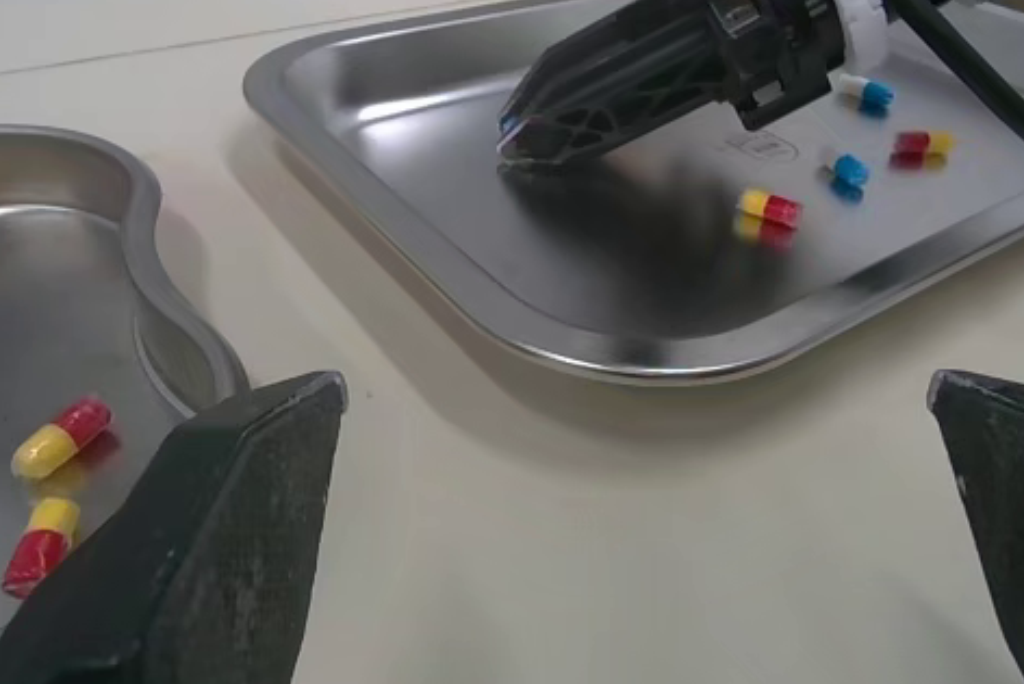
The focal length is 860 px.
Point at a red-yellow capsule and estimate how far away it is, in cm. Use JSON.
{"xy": [53, 524], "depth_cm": 13.6}
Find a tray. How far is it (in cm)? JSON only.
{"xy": [61, 307], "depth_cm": 18.8}
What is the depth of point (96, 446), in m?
0.16
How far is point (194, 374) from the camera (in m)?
0.17
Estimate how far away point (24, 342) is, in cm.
17.7
